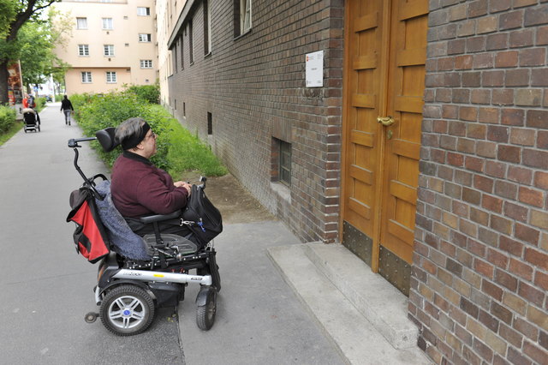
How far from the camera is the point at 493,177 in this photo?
2443 mm

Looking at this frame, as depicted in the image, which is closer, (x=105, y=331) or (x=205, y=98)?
(x=105, y=331)

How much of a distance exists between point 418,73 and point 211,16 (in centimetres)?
1017

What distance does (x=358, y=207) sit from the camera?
441 centimetres

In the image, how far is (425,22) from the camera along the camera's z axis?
10.6 feet

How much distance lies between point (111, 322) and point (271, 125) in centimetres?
384

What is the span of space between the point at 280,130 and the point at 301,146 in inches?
36.0

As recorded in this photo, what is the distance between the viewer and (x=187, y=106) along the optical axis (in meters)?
20.1

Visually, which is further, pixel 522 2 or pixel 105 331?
pixel 105 331

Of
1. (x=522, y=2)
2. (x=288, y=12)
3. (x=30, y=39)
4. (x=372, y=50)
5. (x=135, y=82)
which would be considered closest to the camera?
(x=522, y=2)

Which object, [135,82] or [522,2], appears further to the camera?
[135,82]

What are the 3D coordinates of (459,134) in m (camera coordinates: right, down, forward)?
(1.06, -0.28, 2.69)

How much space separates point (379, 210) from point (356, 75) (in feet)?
4.33

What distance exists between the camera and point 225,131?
34.3 feet

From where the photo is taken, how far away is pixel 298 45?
17.9 feet

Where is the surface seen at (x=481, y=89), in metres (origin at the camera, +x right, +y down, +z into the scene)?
(1.11, -0.50, 2.50)

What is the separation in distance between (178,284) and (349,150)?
80.7 inches

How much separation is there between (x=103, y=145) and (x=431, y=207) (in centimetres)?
232

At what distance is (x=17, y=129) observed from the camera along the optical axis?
23.2 metres

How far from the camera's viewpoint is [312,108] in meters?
5.06

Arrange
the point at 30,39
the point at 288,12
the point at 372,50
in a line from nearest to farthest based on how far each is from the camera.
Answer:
the point at 372,50 < the point at 288,12 < the point at 30,39

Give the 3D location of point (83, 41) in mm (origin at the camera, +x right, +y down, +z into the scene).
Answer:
(-22507, -16640, 55312)

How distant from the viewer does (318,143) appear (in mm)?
4895
